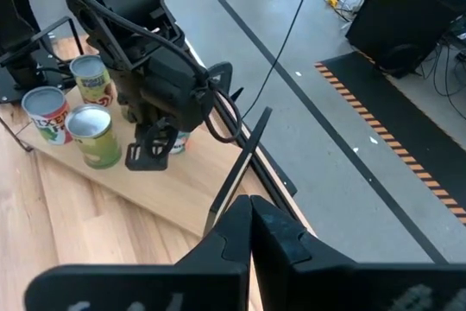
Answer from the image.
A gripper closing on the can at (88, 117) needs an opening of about 0.057 meters.
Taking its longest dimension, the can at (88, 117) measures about 0.114 meters.
